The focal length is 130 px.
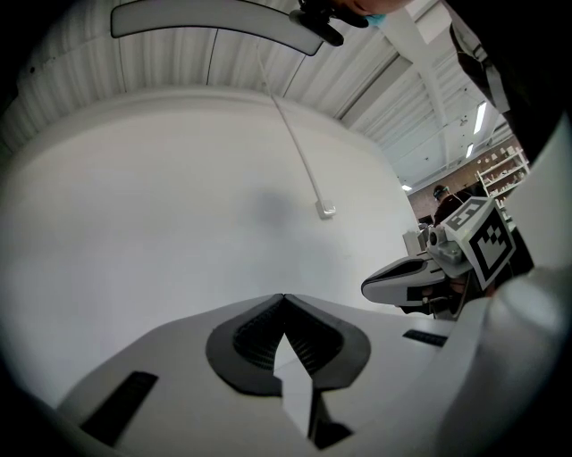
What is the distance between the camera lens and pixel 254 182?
0.552m

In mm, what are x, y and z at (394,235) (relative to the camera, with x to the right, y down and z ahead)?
(951, 71, 975)

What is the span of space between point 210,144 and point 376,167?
5.501ft

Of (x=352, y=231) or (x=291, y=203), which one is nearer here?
(x=291, y=203)

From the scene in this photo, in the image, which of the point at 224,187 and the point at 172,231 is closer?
the point at 172,231

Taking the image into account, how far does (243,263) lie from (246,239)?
0.276ft

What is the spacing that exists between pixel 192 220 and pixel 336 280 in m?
0.628

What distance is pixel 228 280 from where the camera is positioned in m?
0.394

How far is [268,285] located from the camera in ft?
1.446

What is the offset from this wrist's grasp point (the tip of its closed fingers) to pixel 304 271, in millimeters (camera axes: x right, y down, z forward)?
(71, 124, 404)

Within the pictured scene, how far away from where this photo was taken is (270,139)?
2.281 ft

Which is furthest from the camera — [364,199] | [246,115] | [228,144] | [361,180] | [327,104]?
[327,104]

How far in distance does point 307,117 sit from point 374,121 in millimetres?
1370

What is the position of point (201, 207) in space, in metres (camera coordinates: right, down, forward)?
(-0.291, -0.069, 0.430)

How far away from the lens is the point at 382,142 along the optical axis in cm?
193.9

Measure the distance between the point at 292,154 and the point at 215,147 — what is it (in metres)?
0.414

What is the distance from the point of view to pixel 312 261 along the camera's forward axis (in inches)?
21.45

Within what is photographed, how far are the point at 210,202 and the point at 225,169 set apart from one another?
6.66 inches

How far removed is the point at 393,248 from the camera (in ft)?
2.948

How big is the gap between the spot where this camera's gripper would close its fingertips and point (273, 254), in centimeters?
38.1

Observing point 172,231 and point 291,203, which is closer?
point 172,231

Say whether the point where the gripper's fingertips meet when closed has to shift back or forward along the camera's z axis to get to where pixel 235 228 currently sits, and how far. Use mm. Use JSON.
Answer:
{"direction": "forward", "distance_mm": 348}

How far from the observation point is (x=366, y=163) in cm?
120.7

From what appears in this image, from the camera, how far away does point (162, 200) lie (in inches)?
14.76

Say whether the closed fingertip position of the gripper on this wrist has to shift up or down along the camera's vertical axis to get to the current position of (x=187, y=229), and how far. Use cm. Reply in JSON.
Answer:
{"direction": "up", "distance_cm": 4.4}

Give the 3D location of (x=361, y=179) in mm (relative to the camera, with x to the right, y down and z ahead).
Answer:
(641, -393, 999)

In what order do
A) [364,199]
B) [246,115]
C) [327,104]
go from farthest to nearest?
[327,104], [364,199], [246,115]
